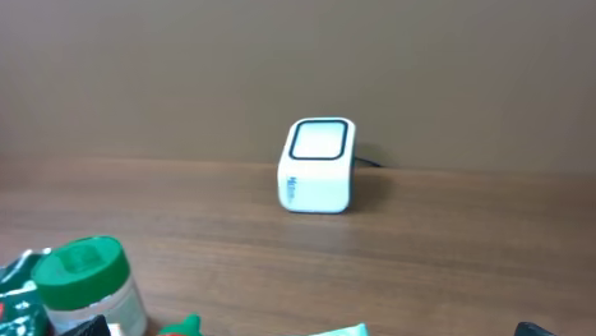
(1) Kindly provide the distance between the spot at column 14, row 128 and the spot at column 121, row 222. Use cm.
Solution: 48.2 centimetres
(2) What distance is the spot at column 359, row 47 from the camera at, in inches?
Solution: 22.6 inches
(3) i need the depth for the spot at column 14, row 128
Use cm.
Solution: 85.1 centimetres
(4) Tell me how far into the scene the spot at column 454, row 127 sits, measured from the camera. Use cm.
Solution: 57.6 centimetres
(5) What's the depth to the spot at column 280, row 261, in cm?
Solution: 43.4 centimetres
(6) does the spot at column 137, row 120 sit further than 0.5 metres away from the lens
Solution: Yes
